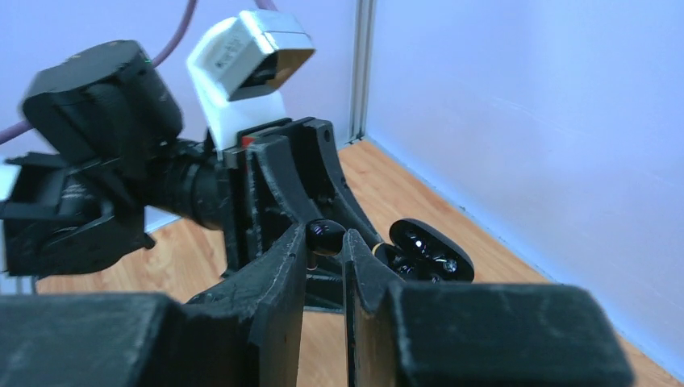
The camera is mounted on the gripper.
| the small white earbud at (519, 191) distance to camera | small white earbud not found |
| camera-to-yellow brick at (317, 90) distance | no yellow brick in this image |
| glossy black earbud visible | yes |
